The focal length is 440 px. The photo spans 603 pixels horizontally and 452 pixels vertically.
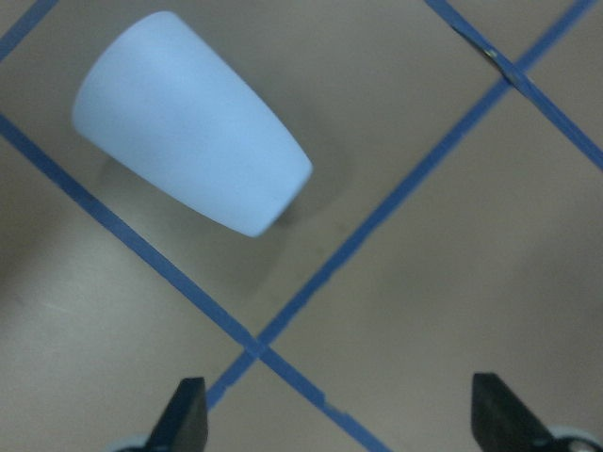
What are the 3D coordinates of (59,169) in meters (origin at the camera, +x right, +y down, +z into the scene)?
(-0.150, -0.035, 0.269)

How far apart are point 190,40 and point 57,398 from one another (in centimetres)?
23.1

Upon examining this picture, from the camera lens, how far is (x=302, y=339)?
28.0 cm

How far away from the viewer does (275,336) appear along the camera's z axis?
10.98 inches

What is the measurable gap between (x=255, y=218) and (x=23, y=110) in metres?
0.17

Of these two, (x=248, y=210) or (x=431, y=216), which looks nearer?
(x=248, y=210)

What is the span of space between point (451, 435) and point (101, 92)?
28.9 centimetres

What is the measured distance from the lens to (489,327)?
11.23 inches

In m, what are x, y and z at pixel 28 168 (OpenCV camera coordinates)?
(-0.169, -0.036, 0.269)

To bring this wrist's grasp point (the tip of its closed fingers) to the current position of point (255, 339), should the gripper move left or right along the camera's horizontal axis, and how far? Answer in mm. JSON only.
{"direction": "left", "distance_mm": 42}

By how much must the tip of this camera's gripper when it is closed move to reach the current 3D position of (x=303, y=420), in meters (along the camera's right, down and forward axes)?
(-0.012, 0.068, 0.122)

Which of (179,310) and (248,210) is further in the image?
(179,310)

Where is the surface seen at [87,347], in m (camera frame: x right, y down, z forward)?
(-0.136, 0.077, 0.274)

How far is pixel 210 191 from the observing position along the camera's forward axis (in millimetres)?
219

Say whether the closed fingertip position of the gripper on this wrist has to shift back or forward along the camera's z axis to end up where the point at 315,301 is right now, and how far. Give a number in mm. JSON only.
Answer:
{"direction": "forward", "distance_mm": 119}

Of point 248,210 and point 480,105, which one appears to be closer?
point 248,210

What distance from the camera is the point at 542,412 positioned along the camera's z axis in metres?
0.29

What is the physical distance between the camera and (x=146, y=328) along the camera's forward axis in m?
0.28

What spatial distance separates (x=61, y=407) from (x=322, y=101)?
0.25 m

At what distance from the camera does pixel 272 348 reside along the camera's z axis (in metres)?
0.28

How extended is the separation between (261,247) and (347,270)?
57mm

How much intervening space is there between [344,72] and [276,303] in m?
0.15

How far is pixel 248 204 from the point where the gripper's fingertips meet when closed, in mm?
100

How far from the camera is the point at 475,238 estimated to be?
0.28 metres

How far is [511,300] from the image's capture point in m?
0.28
